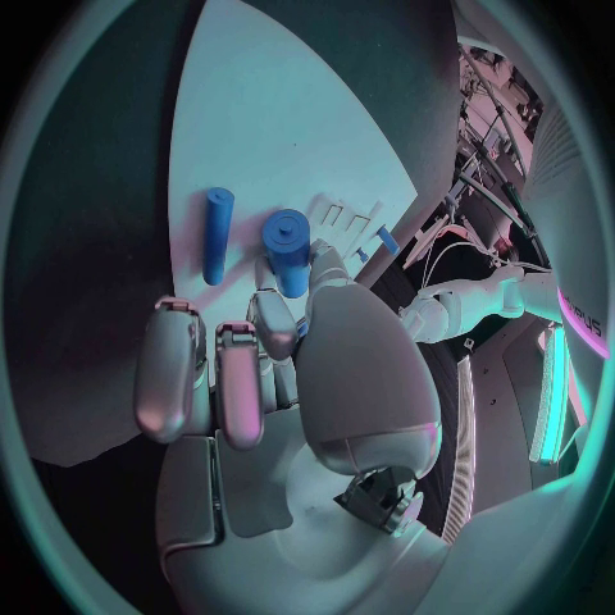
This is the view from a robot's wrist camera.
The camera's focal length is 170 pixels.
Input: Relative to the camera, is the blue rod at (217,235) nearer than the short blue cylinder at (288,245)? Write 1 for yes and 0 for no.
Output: 1
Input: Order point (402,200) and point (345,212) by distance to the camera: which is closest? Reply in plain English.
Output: Point (345,212) is closest.
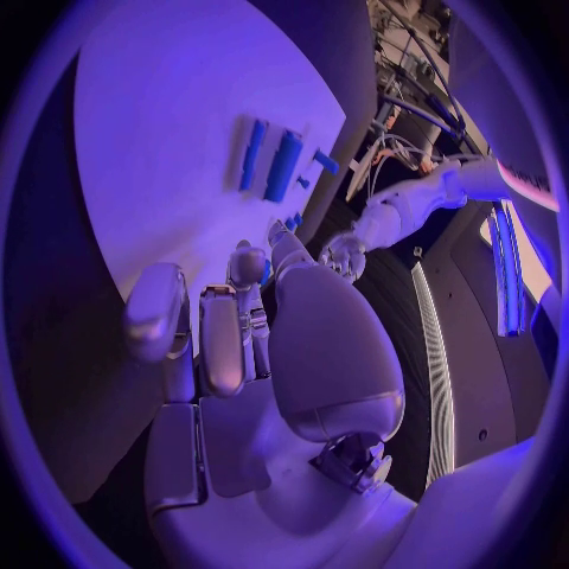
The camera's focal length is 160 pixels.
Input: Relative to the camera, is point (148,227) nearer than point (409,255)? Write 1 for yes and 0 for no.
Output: 1
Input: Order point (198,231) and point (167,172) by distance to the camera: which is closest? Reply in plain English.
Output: Point (167,172) is closest.
